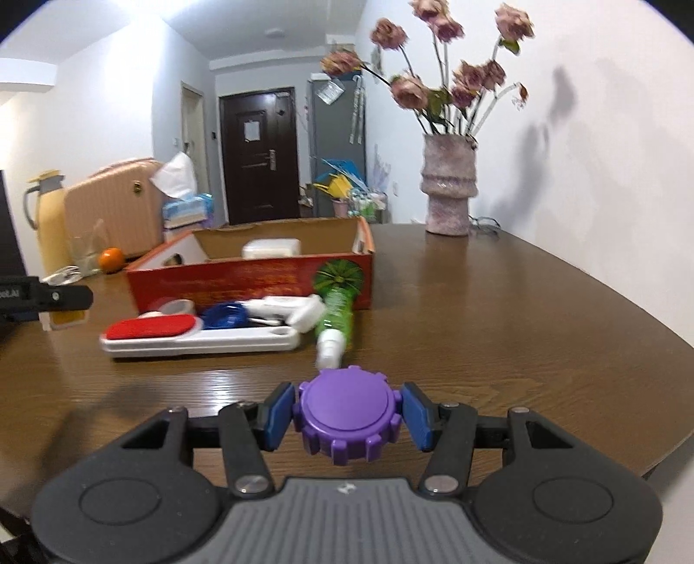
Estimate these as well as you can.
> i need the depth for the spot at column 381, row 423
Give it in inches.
around 4.6 in
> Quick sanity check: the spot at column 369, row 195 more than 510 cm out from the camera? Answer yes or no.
no
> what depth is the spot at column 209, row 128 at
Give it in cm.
around 365.4 cm
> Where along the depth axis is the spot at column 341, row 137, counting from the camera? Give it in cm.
around 281.7 cm
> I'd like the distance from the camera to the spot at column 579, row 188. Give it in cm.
around 47.6 cm
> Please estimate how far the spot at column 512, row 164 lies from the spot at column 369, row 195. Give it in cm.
around 153.5 cm
